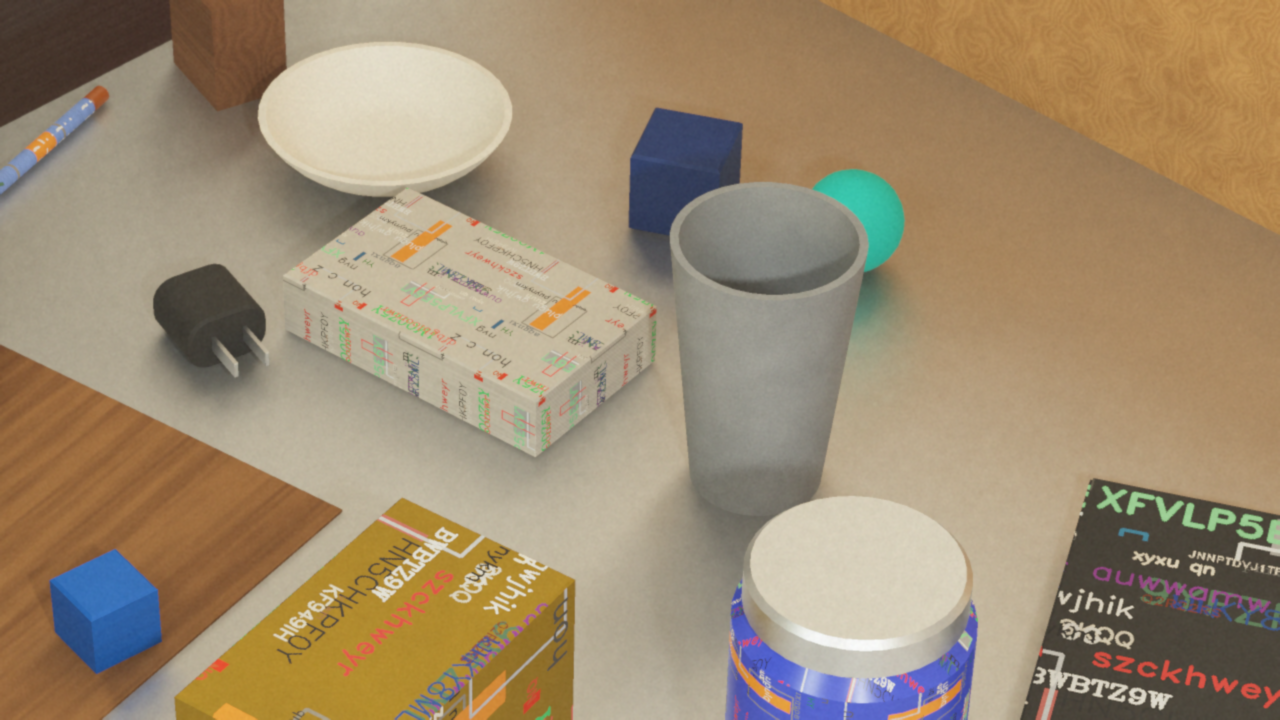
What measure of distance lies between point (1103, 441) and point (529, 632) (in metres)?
0.283

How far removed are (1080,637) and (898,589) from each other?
15.4cm

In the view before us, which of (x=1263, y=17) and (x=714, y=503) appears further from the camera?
(x=1263, y=17)

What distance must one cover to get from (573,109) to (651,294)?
127 millimetres

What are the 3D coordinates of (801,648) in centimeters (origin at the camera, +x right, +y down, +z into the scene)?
(4.7, 8.3, 103.0)

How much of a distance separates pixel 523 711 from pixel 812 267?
0.213 m

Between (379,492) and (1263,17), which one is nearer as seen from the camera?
(379,492)

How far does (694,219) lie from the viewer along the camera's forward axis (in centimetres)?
122.7

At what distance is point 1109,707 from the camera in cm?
115.1

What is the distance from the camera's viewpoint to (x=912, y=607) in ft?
3.399

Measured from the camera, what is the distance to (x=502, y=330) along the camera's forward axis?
1.293 m

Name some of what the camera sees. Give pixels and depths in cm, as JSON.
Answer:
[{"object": "cup", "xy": [760, 342], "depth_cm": 119.9}, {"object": "bowl", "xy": [385, 117], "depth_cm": 143.8}]

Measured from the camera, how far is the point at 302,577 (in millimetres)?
1226

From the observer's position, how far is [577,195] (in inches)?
55.35

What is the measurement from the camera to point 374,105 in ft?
4.733

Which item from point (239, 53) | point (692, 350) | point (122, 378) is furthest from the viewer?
point (239, 53)

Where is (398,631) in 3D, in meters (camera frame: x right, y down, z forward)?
(-0.074, 0.084, 1.097)

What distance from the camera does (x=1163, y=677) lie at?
3.815 ft
